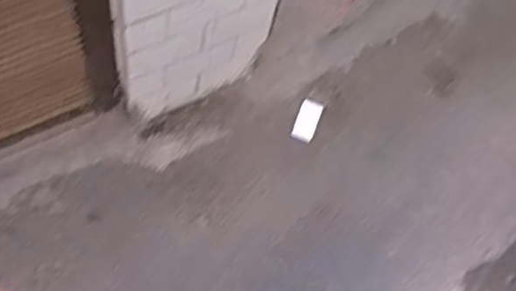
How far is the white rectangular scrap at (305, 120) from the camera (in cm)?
170.5
